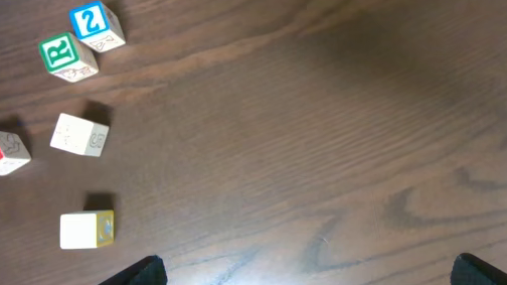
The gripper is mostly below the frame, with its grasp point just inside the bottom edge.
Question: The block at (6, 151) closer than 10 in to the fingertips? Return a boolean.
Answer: False

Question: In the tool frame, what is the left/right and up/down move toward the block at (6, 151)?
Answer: 10.4 in to the left; 1.6 in down

